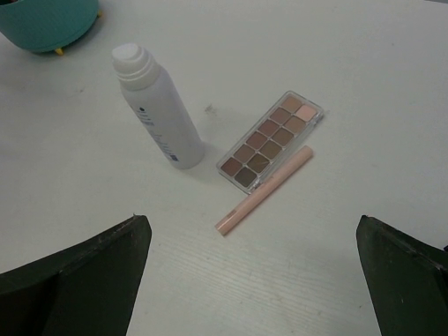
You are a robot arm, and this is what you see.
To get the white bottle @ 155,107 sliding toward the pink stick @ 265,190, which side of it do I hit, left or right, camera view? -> left
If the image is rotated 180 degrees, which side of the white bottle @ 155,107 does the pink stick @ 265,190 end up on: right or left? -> left
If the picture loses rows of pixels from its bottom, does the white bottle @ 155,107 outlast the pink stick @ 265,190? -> yes
